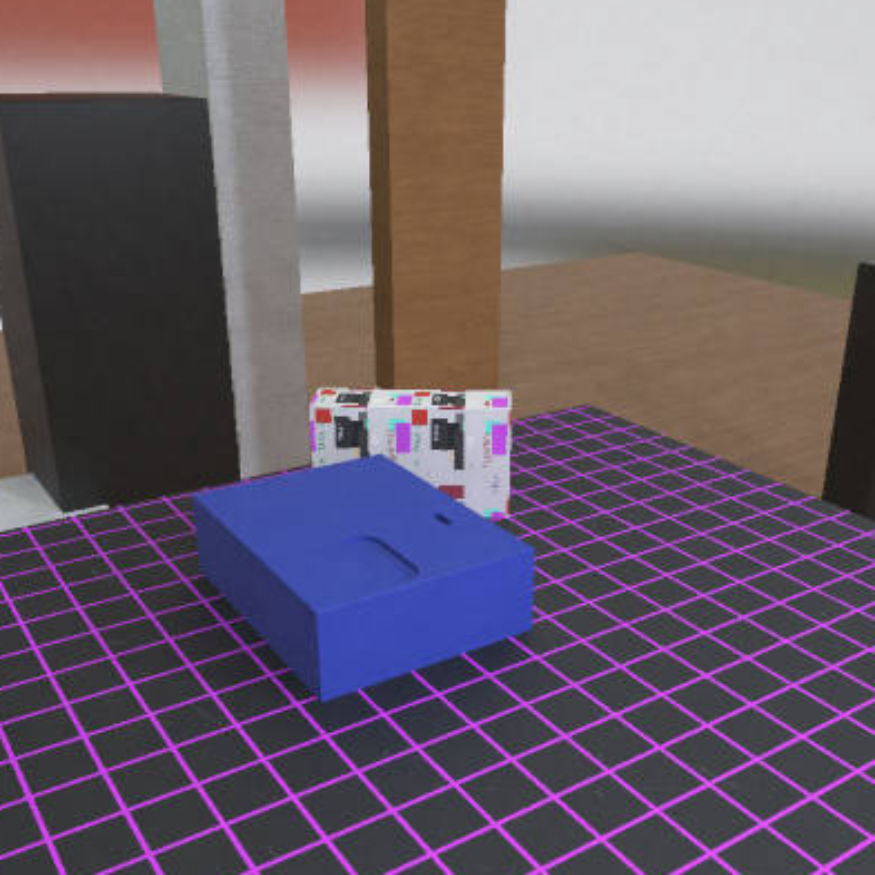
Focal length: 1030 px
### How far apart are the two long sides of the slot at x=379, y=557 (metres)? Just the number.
0.028

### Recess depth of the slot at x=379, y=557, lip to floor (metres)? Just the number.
0.004

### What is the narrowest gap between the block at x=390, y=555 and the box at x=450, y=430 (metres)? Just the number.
0.013

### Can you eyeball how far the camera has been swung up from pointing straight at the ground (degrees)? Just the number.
70

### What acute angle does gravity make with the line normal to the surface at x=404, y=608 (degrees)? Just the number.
90

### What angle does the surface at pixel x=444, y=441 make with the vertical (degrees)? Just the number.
0

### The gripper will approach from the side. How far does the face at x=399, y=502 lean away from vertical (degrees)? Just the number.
90

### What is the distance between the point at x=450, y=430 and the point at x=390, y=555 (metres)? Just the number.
0.198

